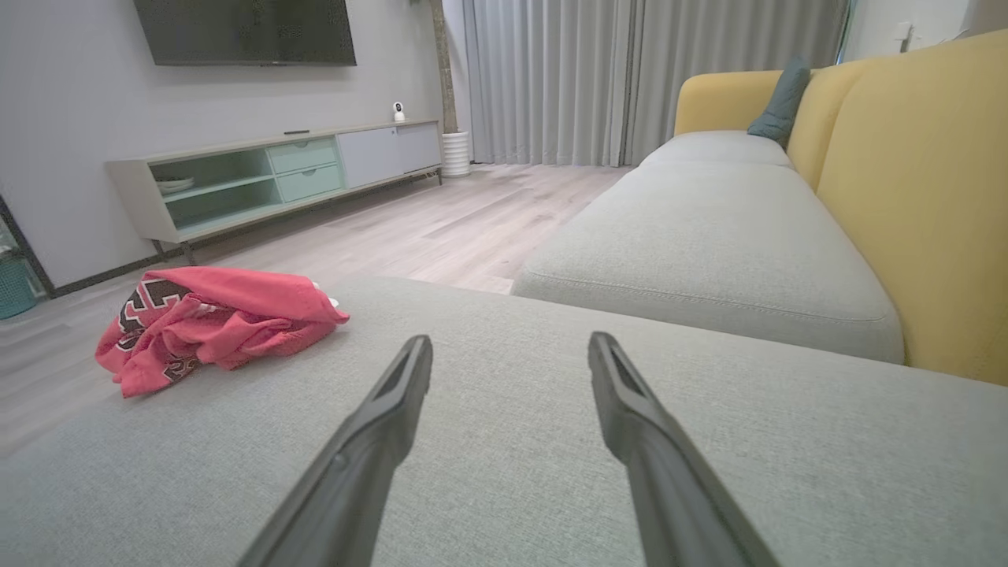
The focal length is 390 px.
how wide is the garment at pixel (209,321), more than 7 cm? yep
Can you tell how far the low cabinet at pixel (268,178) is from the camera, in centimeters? 201.1 cm
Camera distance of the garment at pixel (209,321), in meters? 0.371 m
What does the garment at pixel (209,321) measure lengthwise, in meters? 0.245 m
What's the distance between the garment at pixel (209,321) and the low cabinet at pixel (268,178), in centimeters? 203.3 cm
